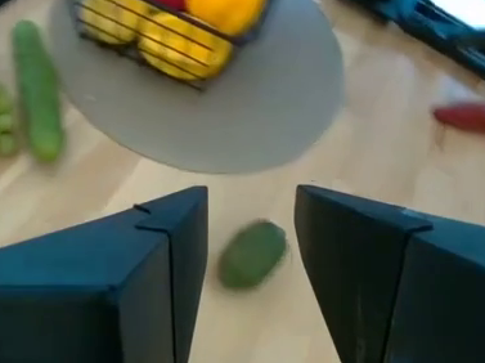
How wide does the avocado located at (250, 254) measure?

Probably around 0.047 m.

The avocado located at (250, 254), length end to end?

It's about 0.077 m long.

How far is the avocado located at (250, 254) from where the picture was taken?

Depth: 0.379 m.

